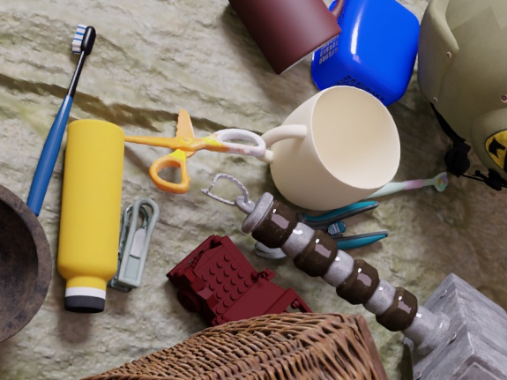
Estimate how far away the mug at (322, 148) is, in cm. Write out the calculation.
Opposite edges: (262, 137), (399, 137)
Real span across the line of sight ≈ 12.2 cm
Apparent span = 399 − 262 = 137 px
Focal length ≈ 810 px
Distance = focal length × real span ÷ apparent span = 810 × 12.2 ÷ 137 = 72.1 cm
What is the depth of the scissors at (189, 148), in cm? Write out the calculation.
Opposite edges: (154, 184), (260, 136)
Real span across the line of sight ≈ 9.5 cm
Apparent span = √((260 − 154)² + (184 − 136)²) = 116 px
Distance = focal length × real span ÷ apparent span = 810 × 9.5 ÷ 116 = 66.3 cm
